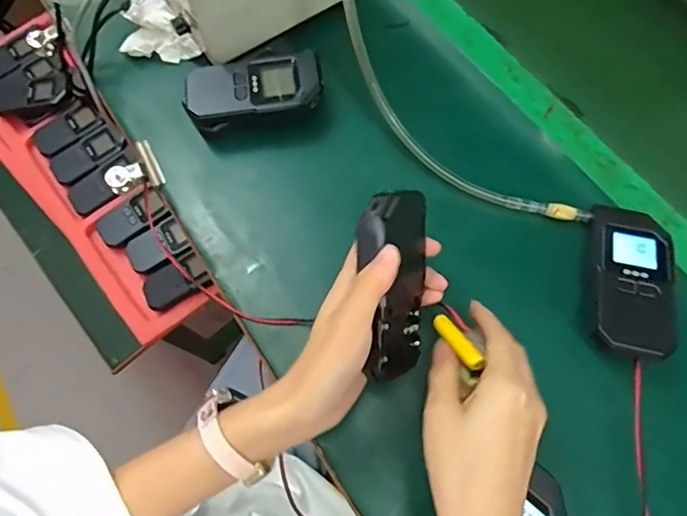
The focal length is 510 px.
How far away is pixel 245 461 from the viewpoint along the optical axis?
1.063 ft

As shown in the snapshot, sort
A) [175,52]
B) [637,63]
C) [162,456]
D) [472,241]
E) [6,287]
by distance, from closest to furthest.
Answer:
[162,456] < [472,241] < [175,52] < [637,63] < [6,287]

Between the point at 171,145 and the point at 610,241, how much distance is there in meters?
0.379

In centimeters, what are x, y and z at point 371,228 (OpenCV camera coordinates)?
(1.7, -1.8, 30.5)

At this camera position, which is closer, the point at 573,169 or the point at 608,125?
the point at 573,169

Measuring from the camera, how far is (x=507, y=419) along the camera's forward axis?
0.922ft

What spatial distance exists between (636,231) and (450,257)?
143 mm

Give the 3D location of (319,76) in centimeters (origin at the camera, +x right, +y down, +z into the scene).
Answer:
(-2.1, -15.8, 43.2)

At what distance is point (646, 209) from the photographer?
1.395 feet

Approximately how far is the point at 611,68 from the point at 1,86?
85.8 centimetres

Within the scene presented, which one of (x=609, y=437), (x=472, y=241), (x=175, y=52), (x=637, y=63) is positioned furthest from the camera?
(x=637, y=63)

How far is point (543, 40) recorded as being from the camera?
63.2 centimetres

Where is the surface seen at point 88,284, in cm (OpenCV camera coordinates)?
(-35.0, 3.5, 70.6)

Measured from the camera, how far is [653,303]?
36.6 centimetres

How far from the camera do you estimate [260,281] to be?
420 mm

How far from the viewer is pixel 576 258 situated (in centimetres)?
41.7

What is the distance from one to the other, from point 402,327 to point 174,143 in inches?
10.73

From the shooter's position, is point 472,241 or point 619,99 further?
point 619,99

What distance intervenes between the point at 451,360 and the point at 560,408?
0.411ft

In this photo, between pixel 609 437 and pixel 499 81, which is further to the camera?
pixel 499 81

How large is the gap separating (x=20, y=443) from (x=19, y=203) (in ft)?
1.865

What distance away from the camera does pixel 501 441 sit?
0.910 ft

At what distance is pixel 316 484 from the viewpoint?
1.887 feet
